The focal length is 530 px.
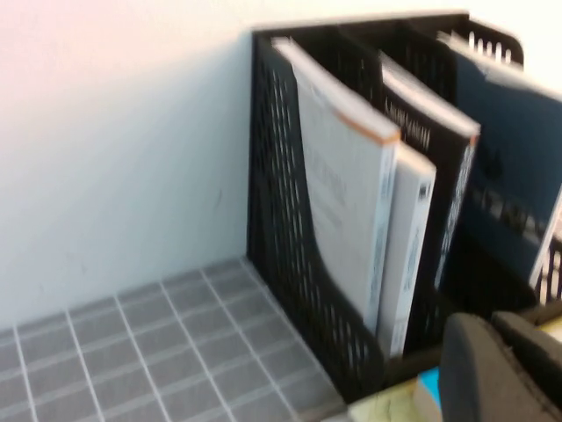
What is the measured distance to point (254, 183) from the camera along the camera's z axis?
563mm

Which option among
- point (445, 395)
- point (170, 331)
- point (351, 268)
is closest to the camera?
point (445, 395)

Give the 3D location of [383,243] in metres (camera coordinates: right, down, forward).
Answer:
(0.074, 0.017, 0.372)

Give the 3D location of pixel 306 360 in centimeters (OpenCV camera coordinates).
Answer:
(2.9, 14.4, 54.0)

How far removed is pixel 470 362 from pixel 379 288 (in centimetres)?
31.7

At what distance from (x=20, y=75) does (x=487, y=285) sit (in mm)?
459

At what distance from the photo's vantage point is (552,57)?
697mm

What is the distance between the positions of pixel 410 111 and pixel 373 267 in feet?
0.434

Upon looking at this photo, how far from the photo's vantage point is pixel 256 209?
574 millimetres

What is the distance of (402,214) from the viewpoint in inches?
13.90

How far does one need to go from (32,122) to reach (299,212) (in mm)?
240

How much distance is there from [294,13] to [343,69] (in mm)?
68

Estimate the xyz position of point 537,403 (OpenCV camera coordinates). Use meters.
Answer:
(0.037, 0.027, 0.076)

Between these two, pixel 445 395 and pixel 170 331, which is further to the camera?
pixel 170 331

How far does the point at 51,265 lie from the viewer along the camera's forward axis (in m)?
0.544

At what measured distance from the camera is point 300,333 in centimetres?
55.2

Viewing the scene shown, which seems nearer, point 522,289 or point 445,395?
point 445,395

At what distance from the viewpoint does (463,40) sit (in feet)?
1.917

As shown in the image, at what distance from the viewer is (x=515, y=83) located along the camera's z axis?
0.437 meters

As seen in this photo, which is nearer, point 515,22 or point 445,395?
point 445,395

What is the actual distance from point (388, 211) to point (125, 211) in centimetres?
29.8

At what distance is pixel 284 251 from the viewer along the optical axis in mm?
529

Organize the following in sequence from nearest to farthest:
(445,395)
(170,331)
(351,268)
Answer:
(445,395), (351,268), (170,331)
